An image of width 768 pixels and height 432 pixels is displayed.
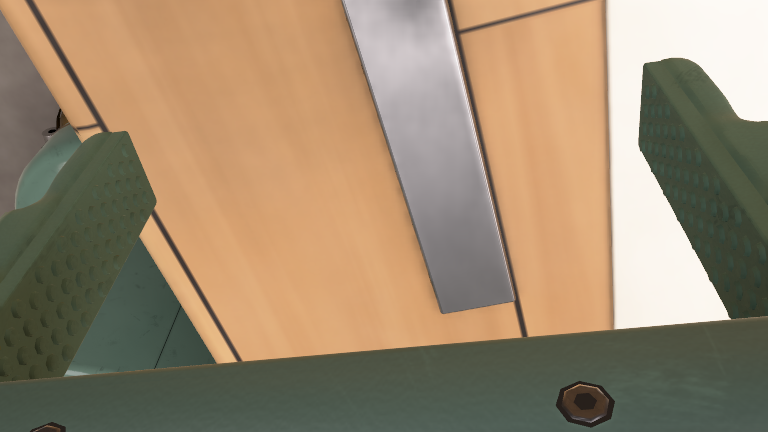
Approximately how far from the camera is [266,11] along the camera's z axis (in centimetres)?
20.3

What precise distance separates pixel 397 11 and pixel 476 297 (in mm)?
116

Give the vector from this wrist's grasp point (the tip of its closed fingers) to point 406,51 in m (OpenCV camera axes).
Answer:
(0.007, -0.032, 0.054)

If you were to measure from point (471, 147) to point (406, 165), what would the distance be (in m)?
0.022

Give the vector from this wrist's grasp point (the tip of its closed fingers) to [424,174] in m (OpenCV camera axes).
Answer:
(0.014, 0.003, 0.079)

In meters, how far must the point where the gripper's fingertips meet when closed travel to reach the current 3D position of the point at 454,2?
0.069

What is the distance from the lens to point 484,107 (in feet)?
0.718

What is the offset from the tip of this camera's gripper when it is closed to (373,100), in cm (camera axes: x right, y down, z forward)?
(-0.3, -1.9, 6.4)

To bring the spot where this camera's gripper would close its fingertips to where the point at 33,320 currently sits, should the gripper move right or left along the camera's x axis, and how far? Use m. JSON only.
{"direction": "left", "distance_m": 0.057}

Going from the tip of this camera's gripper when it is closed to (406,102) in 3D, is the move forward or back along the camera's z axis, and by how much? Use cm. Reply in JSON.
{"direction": "forward", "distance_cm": 6.4}

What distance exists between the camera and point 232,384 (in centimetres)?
6.7

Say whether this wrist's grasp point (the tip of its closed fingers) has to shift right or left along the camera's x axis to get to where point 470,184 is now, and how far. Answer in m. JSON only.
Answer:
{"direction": "right", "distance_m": 0.030}

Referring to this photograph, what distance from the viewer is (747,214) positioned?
96mm

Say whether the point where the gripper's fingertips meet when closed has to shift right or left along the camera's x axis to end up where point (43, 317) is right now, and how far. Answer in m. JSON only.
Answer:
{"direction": "left", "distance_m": 0.057}

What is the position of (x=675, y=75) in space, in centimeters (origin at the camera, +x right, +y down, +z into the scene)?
(5.6, -2.7, 13.1)

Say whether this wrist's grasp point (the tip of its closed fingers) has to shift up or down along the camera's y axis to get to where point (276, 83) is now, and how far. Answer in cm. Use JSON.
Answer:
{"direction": "up", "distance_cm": 2.4}

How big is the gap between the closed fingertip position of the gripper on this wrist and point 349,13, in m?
0.064

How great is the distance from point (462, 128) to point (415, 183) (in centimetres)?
2.6

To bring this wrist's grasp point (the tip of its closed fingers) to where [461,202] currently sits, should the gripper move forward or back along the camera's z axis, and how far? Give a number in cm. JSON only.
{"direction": "forward", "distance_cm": 8.5}

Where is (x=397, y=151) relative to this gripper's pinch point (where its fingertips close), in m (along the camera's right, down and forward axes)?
(0.005, -0.004, 0.074)
